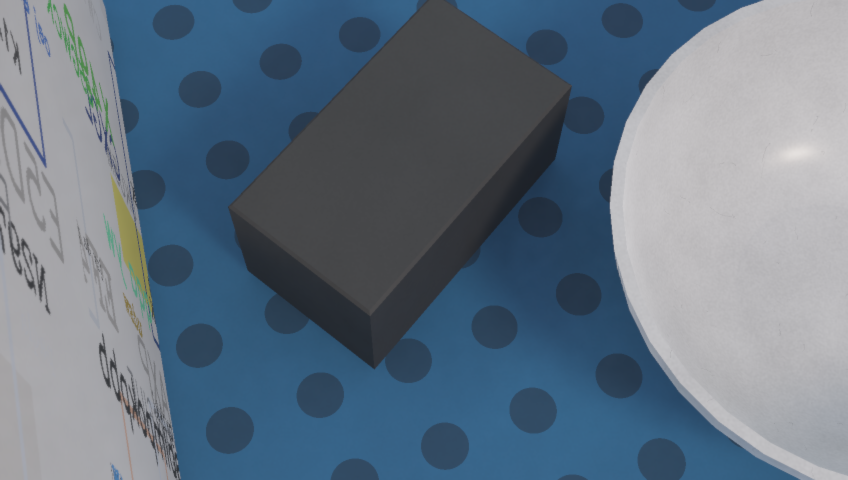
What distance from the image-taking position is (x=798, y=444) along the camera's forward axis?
30.5 centimetres

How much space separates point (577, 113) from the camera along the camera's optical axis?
1.185 ft

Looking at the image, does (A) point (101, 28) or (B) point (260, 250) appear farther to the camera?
(A) point (101, 28)

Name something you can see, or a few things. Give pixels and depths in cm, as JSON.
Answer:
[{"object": "box", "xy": [401, 178], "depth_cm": 30.5}]

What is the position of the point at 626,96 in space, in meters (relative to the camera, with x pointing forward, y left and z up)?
(0.364, -0.059, 0.042)

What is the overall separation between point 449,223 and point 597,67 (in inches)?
3.64

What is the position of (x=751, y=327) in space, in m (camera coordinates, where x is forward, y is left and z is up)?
(0.331, -0.086, -0.023)

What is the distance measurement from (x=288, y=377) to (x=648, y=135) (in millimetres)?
112

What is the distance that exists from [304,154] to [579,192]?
0.085m

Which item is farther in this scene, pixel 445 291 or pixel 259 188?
pixel 445 291

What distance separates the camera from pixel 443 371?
0.329 m

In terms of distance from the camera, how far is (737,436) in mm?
275

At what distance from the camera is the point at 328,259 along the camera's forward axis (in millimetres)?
297

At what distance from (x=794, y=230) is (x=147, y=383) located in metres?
0.176

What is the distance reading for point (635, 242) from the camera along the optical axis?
313mm

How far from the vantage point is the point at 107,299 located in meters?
0.260

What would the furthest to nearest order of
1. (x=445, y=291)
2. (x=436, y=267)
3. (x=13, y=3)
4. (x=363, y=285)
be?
(x=445, y=291)
(x=436, y=267)
(x=363, y=285)
(x=13, y=3)

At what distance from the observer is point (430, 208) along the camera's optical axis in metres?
0.302
